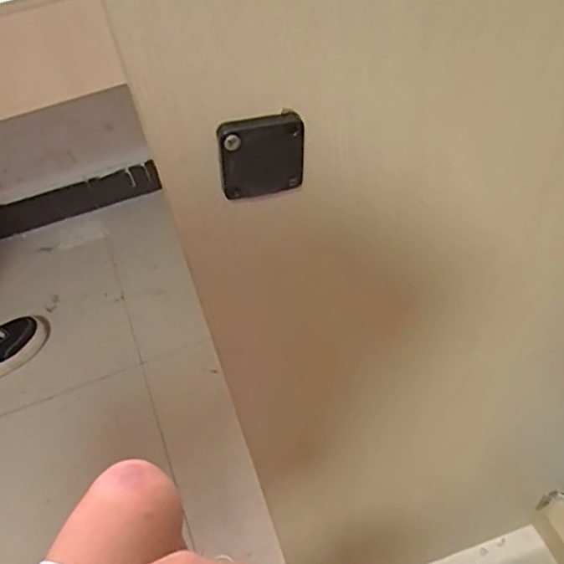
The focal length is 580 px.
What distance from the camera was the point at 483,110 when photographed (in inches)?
10.56

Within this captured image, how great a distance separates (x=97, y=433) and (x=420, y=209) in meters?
1.070

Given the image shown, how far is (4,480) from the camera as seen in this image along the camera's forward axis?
3.799 feet

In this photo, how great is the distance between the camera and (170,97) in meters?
0.221

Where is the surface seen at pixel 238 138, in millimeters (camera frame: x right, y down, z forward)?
(-18, -58, 233)

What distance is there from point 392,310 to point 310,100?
169mm

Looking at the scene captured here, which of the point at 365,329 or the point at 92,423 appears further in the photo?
the point at 92,423

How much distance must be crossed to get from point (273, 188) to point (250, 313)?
0.307ft

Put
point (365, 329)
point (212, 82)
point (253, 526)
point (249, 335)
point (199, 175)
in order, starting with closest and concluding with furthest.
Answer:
point (212, 82) < point (199, 175) < point (249, 335) < point (365, 329) < point (253, 526)

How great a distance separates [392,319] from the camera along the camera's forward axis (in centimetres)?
37.6

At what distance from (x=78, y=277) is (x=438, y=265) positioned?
126.1 cm

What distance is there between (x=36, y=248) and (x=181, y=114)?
1.435 metres

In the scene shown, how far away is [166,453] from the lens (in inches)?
45.53

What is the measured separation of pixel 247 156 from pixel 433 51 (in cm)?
8.9

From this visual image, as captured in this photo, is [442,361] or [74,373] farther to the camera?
[74,373]

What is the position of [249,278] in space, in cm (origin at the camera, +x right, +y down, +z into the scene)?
(-1.7, -0.2, 30.9)

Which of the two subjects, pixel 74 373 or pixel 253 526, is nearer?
pixel 253 526

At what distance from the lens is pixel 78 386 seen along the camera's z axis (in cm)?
125.4

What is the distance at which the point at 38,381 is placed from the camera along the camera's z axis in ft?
4.162

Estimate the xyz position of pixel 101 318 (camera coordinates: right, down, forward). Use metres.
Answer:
(-0.429, 0.087, 1.376)

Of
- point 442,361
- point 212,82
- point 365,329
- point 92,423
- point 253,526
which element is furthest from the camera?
point 92,423

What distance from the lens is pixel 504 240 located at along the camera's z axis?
35.0cm

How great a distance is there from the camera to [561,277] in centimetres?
40.9
